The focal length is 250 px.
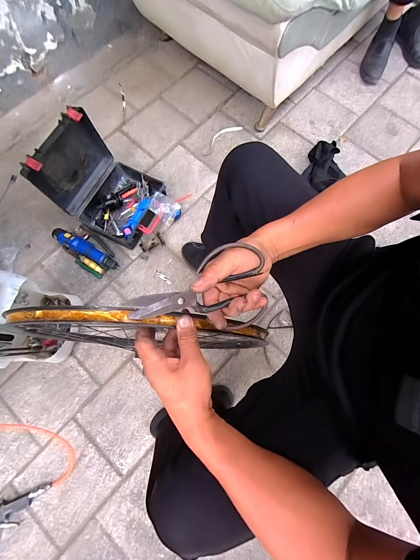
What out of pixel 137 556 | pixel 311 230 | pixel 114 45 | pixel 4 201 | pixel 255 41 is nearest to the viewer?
pixel 311 230

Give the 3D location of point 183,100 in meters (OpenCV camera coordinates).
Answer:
(-0.115, -0.775, 1.092)

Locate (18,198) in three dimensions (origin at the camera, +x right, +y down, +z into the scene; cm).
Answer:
(-74.6, -31.8, 98.2)

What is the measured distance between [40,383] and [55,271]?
0.385 metres

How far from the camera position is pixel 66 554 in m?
0.714

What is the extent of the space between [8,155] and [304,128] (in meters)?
1.245

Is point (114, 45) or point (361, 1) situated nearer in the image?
point (361, 1)

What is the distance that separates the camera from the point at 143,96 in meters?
1.093

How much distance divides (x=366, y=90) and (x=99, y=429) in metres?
1.725

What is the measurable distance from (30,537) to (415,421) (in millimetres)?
1078

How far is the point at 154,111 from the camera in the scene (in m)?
1.068

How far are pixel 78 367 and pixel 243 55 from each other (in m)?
1.210

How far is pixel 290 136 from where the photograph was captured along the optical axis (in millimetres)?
1083

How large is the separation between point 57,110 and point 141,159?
424 mm

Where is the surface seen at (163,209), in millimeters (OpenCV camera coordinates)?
(-168, -255, 910)

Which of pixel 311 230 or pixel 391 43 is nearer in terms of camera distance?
pixel 311 230

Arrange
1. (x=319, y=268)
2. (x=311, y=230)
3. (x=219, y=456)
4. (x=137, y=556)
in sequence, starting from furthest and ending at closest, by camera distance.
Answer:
(x=137, y=556) > (x=319, y=268) > (x=311, y=230) > (x=219, y=456)

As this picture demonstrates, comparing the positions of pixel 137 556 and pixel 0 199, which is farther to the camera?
pixel 0 199

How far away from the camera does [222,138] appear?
107.6cm

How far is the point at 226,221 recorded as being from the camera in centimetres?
59.4

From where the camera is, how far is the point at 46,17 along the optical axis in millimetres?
932

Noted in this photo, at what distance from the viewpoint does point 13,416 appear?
0.807 m

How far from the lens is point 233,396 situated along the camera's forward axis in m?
0.821
